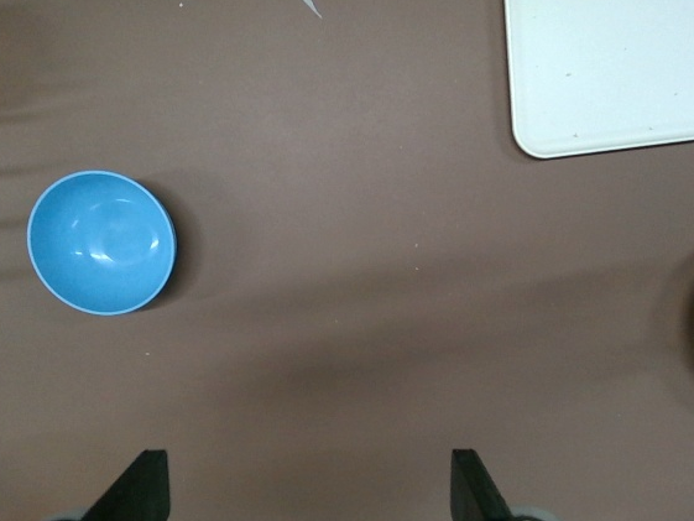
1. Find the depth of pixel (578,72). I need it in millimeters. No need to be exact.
486 mm
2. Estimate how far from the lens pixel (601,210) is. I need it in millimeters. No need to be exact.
506 mm
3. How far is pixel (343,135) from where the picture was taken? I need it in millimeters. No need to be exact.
486 mm
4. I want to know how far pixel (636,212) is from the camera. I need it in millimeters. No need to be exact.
508 mm
